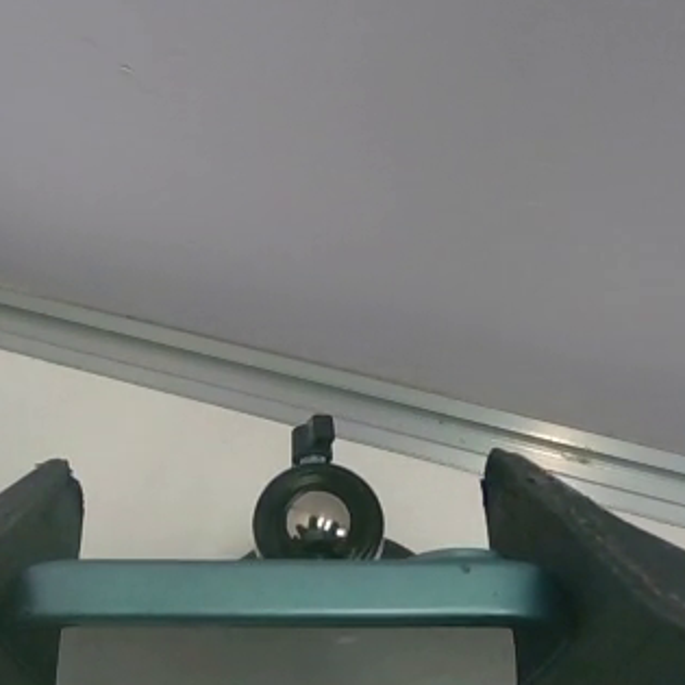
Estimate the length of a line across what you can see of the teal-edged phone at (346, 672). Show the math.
Real span ≈ 6.7 cm
Endpoints: (57, 680), (535, 667)
Span in pixels = √((535 - 57)² + (680 - 667)²) = 478 px
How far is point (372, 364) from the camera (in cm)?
41.2
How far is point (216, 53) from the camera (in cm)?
28.7
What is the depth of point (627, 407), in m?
0.377
